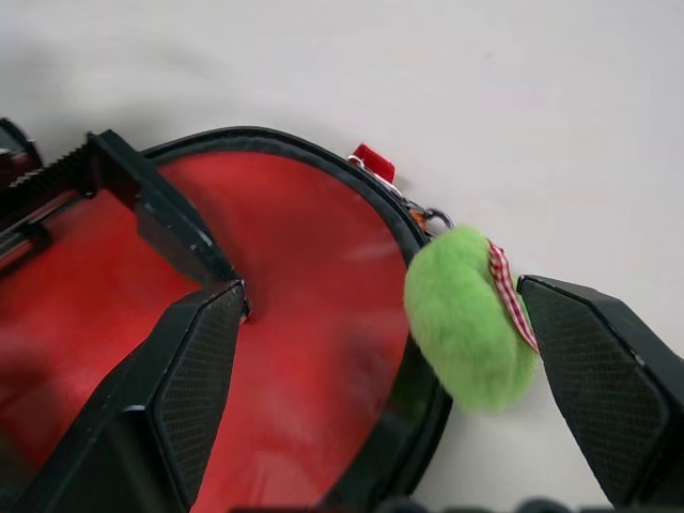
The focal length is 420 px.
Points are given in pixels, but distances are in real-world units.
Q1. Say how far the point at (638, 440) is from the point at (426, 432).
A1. 0.084 m

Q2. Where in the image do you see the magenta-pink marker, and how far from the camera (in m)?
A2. Magenta-pink marker not found

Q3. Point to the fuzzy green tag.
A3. (465, 314)

